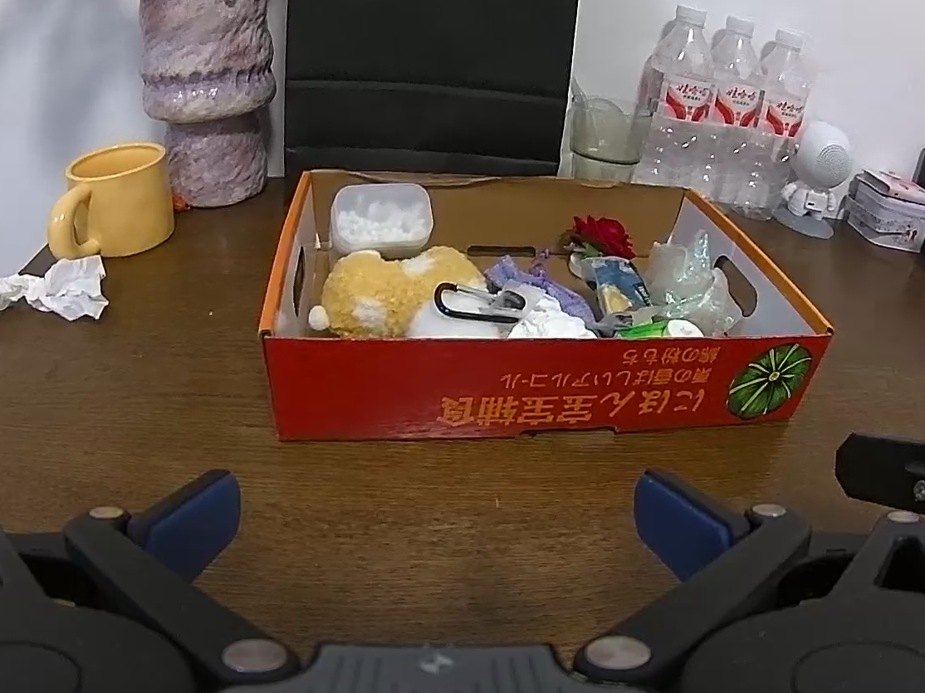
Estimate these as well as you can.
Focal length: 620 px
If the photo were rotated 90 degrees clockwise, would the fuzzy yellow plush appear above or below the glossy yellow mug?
Below

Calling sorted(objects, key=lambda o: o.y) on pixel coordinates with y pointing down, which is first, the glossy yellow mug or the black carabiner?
The glossy yellow mug

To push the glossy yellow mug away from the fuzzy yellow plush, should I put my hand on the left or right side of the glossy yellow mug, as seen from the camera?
Right

